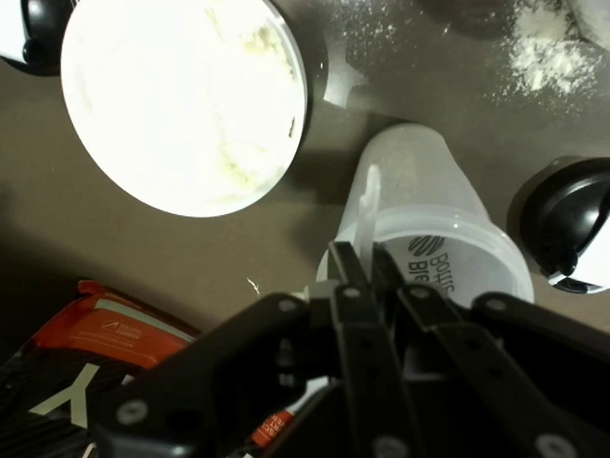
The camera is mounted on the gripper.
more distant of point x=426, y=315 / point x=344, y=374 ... point x=426, y=315
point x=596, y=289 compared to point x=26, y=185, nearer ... point x=596, y=289
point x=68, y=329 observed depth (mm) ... 406
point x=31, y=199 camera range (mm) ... 435
